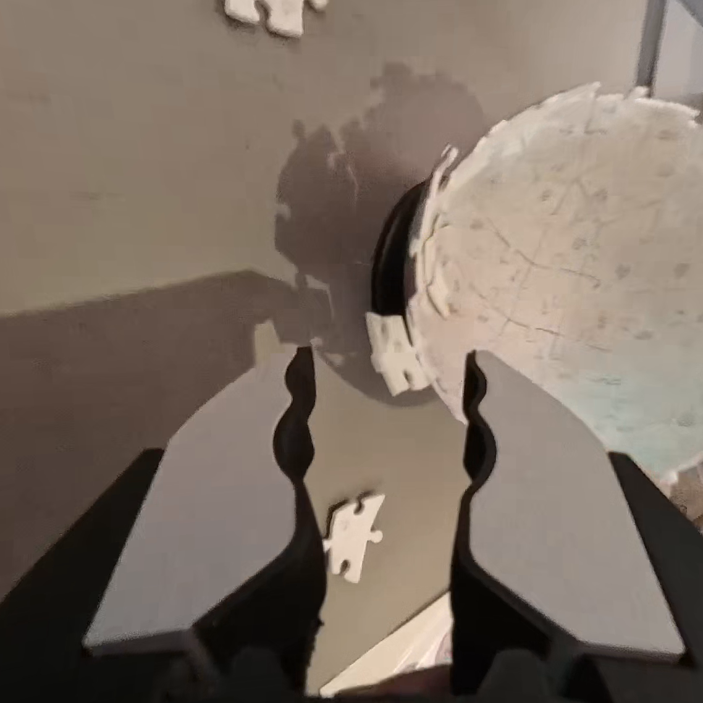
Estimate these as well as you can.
> The surface at (482, 113) closer than 100 mm to the lens? Write 1 for yes and 0 for no.
0
> Please determine whether the ball @ (613, 276) is closer to the camera than the surface at (204, 147). Write 1 for yes and 0 for no.
0
> Which has the larger depth value, the surface at (592, 126) or the surface at (94, 259)?
The surface at (592, 126).
